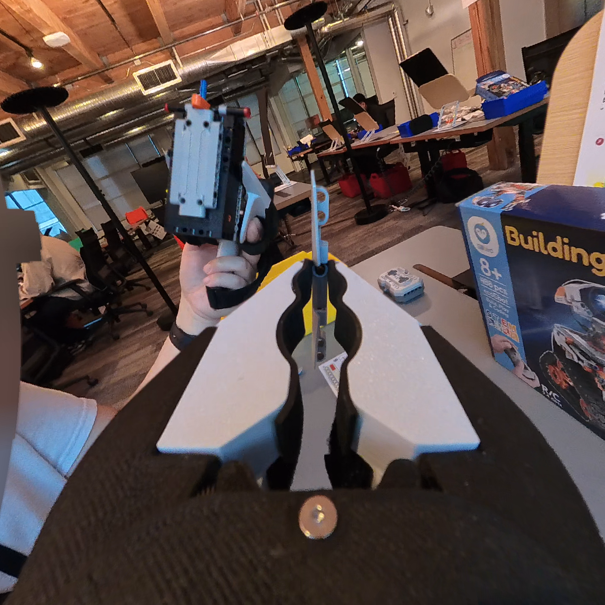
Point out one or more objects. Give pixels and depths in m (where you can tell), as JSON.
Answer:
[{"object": "grey table", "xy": [440, 250], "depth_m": 0.745}, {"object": "thin light grey beam", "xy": [319, 221]}, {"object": "blue kit box", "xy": [587, 301], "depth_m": 0.231}]

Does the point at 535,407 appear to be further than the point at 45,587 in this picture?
Yes

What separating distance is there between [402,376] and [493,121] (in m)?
2.375

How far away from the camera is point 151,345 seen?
2881mm

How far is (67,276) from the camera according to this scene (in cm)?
313.7

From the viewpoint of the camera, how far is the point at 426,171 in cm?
321.5

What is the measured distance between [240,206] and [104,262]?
12.477 ft

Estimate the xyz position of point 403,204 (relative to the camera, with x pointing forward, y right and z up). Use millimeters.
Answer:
(3474, 1130, 1085)

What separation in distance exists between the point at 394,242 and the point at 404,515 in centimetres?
285.1

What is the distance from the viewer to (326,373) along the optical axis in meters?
0.543

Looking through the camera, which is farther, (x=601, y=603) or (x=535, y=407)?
(x=535, y=407)

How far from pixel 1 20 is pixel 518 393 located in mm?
6299

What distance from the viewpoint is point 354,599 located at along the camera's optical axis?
1.71 inches

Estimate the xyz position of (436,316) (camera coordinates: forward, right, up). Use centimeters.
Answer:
(54.9, 23.4, -2.3)

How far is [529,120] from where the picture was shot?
6.402 feet

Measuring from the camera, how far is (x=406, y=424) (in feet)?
0.222

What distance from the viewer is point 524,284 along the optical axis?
29.0 centimetres

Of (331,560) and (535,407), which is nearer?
(331,560)
